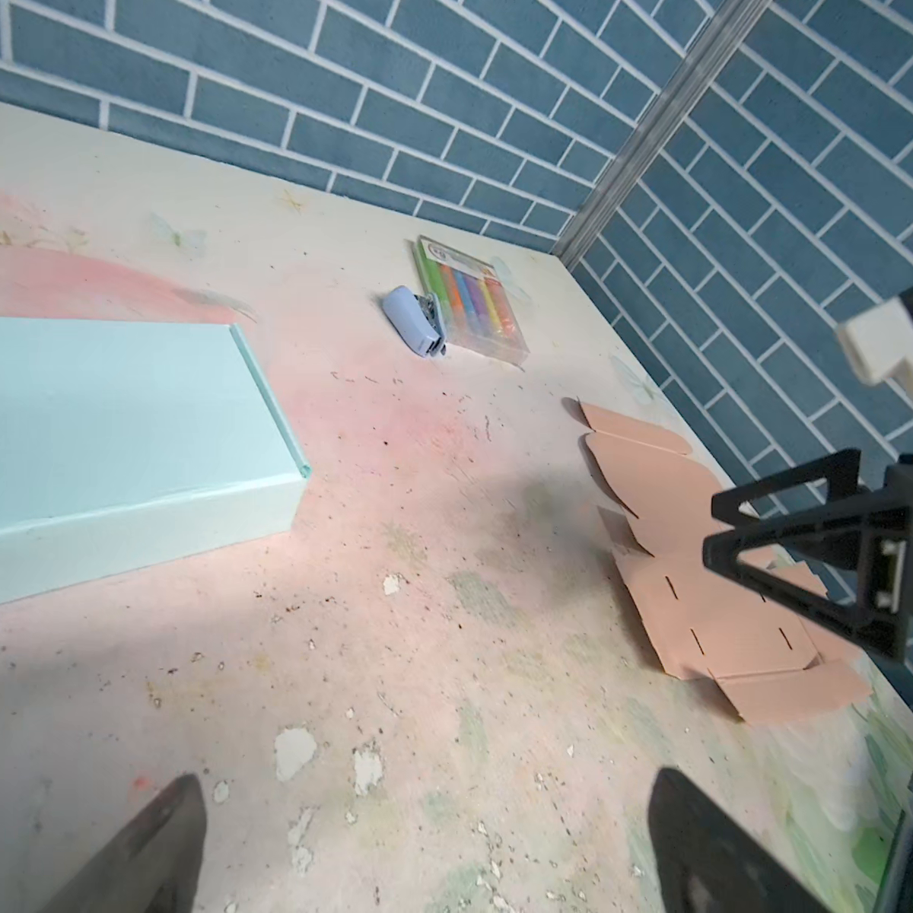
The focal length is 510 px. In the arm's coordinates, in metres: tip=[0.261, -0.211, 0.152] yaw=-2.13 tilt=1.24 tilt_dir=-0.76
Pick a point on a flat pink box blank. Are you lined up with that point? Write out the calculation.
Flat pink box blank: pixel (673, 625)
Where the gripper would land if lowered vertically: (225, 892)
Error right in the picture ≈ 0.318 m
Error up in the picture ≈ 0.176 m
Picture right, in the arm's axes = (cos(yaw), sin(yaw)) = (cos(-2.13), sin(-2.13)) = (-0.531, -0.848)
Picture up, in the arm's axes = (-sin(yaw), cos(yaw)) = (0.848, -0.531)
Move = error right * picture right + error up * picture up = 0.318 * (-0.531, -0.848) + 0.176 * (0.848, -0.531) = (-0.020, -0.363) m
New position = tip + move = (0.261, -0.211) + (-0.020, -0.363) = (0.241, -0.574) m
Length of the move = sqrt((-0.020)^2 + (-0.363)^2) = 0.364 m
Lined up (within 0.02 m)? 0.364 >= 0.02, so no
